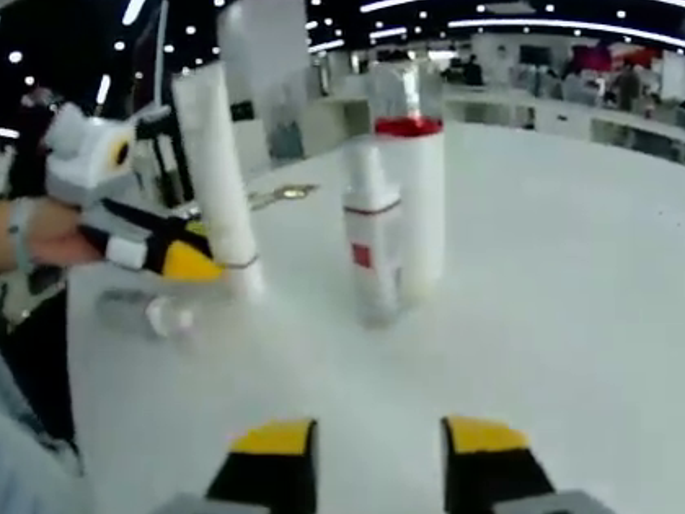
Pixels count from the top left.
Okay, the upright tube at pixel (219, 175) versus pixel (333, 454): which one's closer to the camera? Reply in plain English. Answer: Pixel (333, 454) is closer.
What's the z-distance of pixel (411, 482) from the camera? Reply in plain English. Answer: Approximately 0.131 m.
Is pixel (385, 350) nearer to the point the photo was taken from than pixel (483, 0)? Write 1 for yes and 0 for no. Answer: 1
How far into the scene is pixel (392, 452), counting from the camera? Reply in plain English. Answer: The camera is 0.147 m from pixel (392, 452).
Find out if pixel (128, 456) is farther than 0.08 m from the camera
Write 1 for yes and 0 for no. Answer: 1
